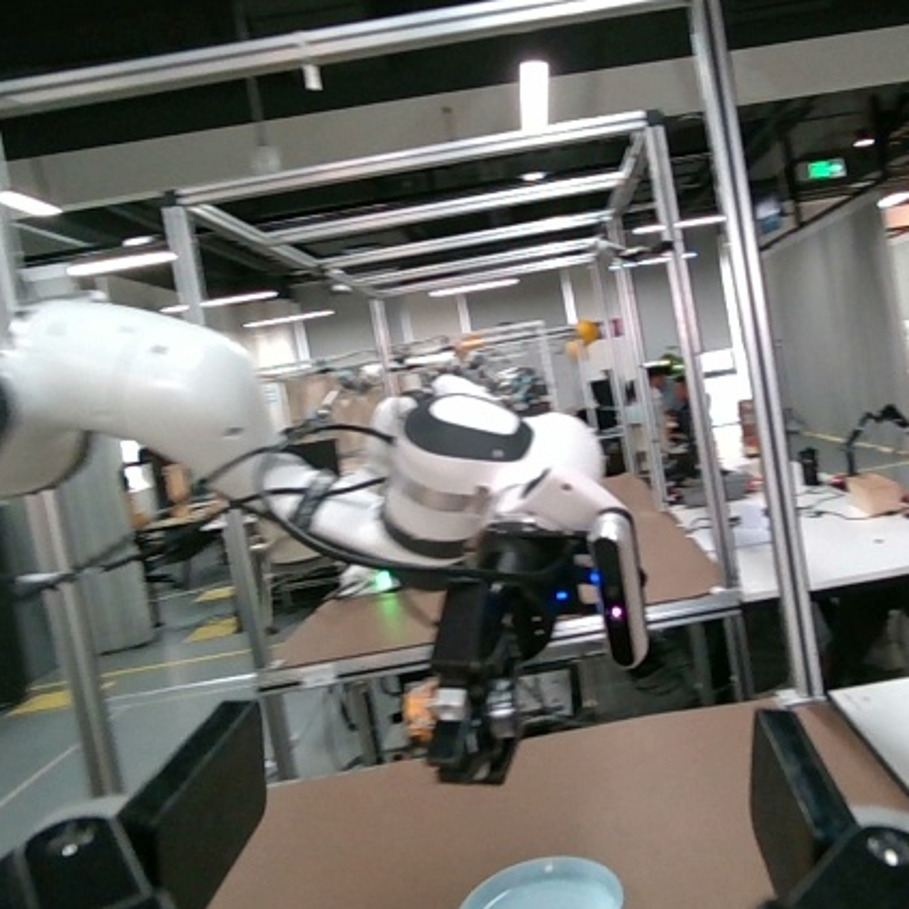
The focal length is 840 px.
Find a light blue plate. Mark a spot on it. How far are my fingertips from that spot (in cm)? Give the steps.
Where the fingertips would meet: pixel (516, 726), depth ≈ 16.4 cm
Light blue plate: pixel (540, 899), depth ≈ 93.6 cm
Forward = object depth - fingertip depth = 93.6 - 16.4 = 77.2 cm
Right of the fingertips ≈ -2.4 cm
Down from the fingertips ≈ 48.0 cm
Total distance = √(forward² + right² + down²) = √(77.2² + (-2.4)² + 48.0²) = 90.9 cm
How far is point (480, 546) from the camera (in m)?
0.61
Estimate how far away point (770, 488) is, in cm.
136.4
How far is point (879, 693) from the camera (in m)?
1.35
